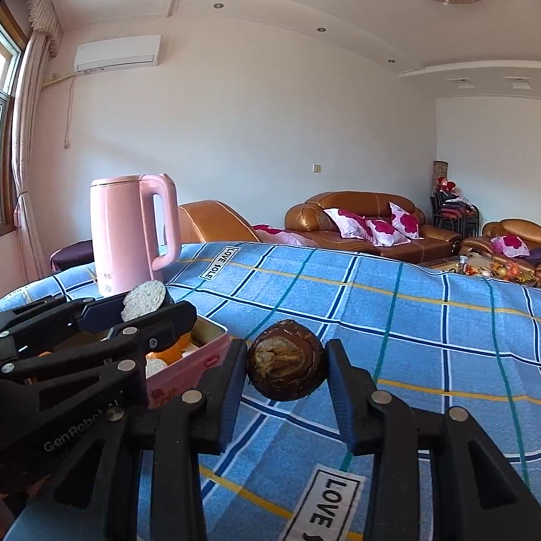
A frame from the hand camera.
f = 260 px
If the kettle is the target, which direction of camera turn would worsen the aim, left or right?
Right.
Right or left: which direction should I push the kettle to close its gap with the photo's centre line?
Right.
If the arm picks up the brown wrinkled fruit at x=287, y=360 and sets it down on the pale-faced fruit at x=143, y=300, is its sideways motion in the image rightward?
No.
If the photo were rotated 360 degrees, which side would the pale-faced fruit at x=143, y=300 end up on, right or left?
Left.
Would the pale-faced fruit at x=143, y=300 need a longer hook than the kettle to pull it in to the camera?
No.
If they were matching objects, which would take up more pixels in this wrist-camera shot, the kettle or the brown wrinkled fruit at x=287, y=360?
The brown wrinkled fruit.
